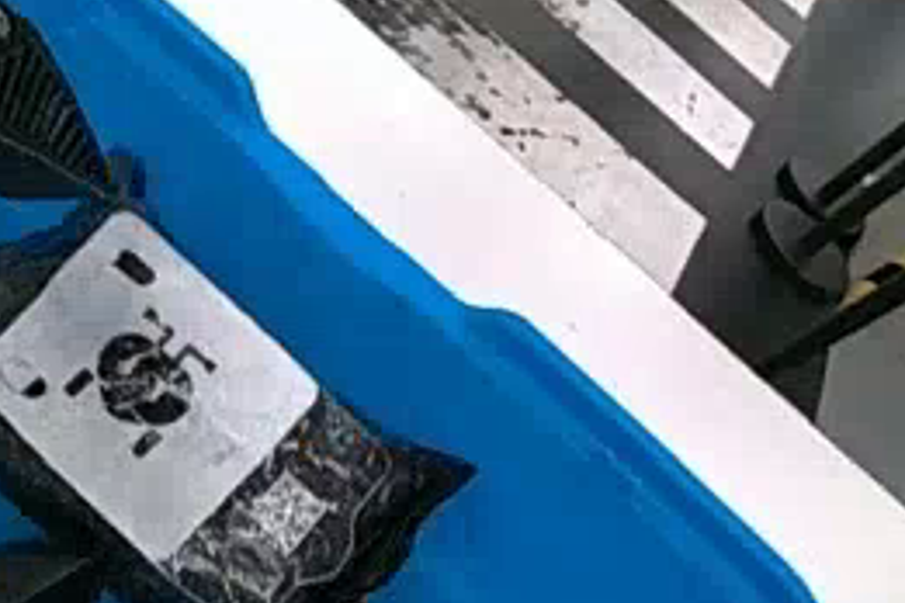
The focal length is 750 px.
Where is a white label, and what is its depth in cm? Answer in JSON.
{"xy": [164, 441], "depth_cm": 17.0}
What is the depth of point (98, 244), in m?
0.176
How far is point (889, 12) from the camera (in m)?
3.982
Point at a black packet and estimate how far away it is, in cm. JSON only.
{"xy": [251, 594], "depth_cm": 16.7}
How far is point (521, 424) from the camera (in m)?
0.189
